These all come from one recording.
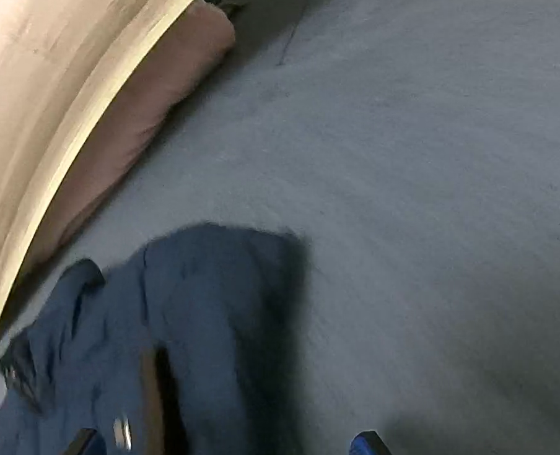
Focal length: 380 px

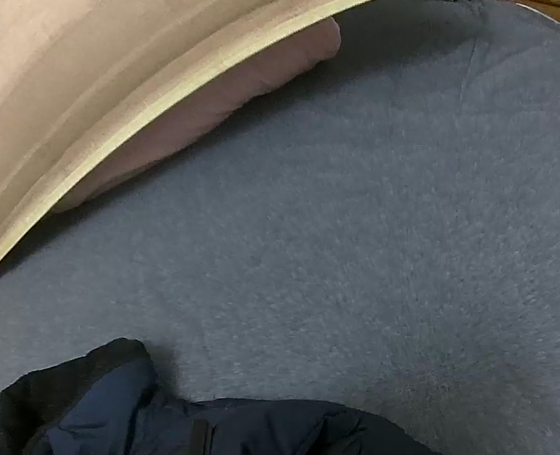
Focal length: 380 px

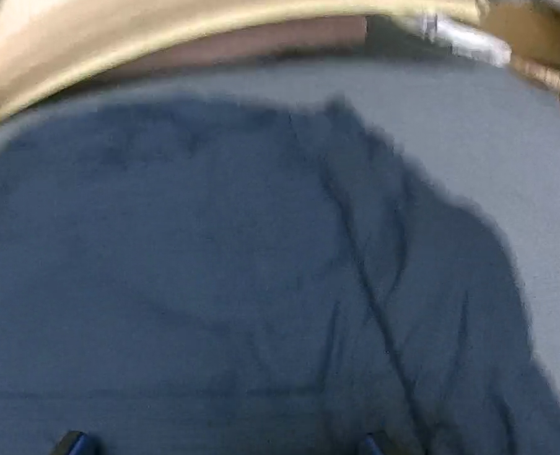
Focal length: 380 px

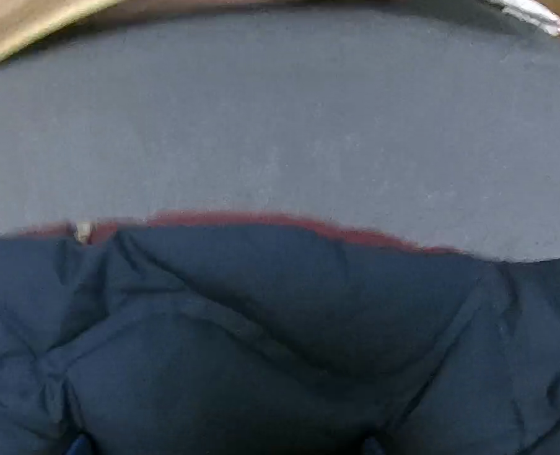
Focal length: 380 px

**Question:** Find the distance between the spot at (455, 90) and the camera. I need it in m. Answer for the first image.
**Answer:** 0.207

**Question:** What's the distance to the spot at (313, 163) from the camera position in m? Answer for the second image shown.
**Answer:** 0.367

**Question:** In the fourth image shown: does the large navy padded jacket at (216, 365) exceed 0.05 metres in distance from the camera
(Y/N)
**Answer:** Y

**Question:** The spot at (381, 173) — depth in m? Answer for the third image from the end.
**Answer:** 0.323

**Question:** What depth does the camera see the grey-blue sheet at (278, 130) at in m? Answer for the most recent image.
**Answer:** 0.254

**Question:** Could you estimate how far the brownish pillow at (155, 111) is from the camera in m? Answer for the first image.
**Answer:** 0.506

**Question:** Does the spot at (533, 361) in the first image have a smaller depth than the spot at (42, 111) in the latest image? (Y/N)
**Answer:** Y

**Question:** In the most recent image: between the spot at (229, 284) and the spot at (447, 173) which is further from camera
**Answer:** spot at (447, 173)

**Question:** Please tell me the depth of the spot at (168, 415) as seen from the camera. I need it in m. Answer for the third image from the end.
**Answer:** 0.208

